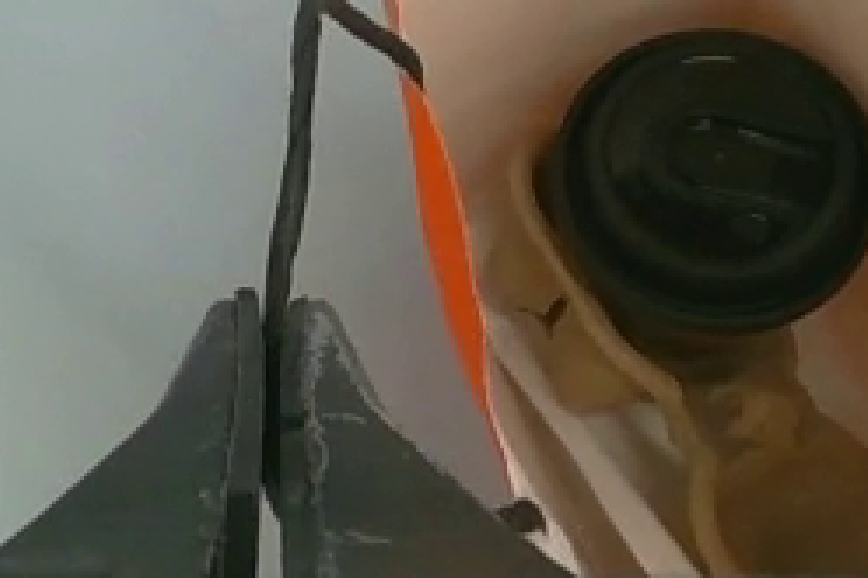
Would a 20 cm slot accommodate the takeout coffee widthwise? Yes.
